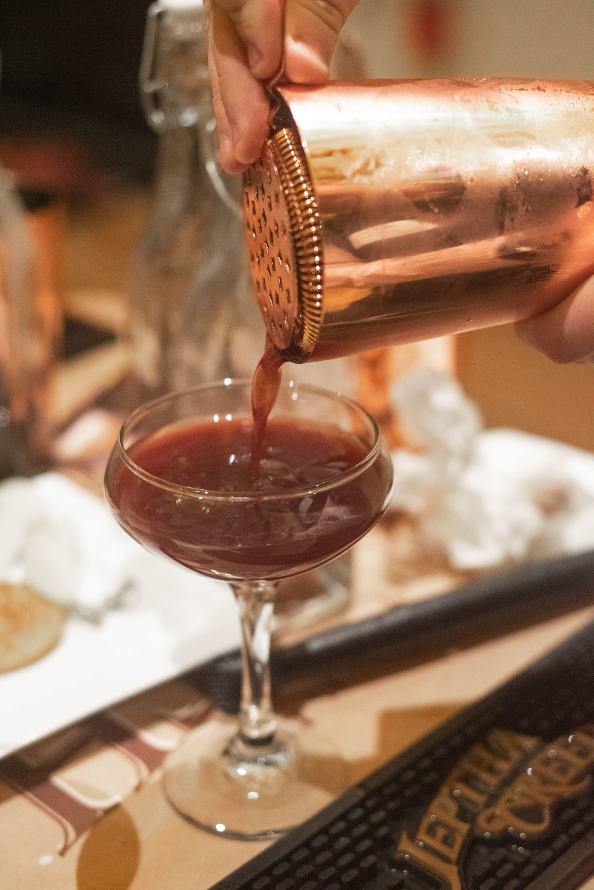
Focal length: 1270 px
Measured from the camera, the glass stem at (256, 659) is 18 inches away.
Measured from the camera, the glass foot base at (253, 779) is 18 inches away.
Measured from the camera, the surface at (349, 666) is 19 inches away.
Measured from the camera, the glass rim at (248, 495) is 15 inches away.
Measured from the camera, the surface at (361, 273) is 15 inches away.
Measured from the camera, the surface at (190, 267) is 23 inches away.
